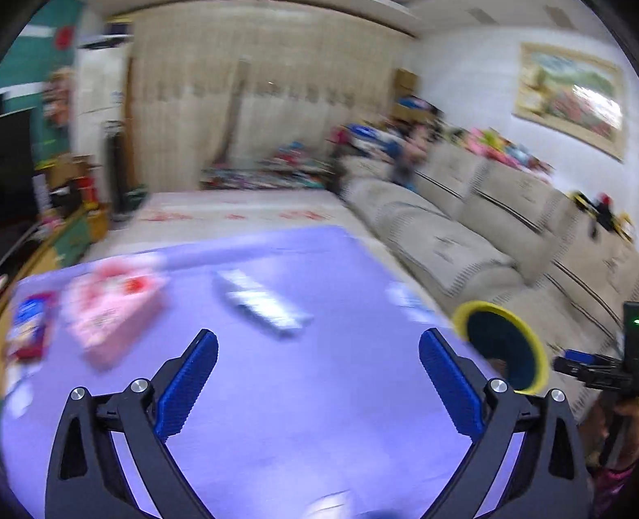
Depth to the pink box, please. 7.7 inches
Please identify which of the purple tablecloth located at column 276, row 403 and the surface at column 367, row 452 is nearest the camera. the surface at column 367, row 452
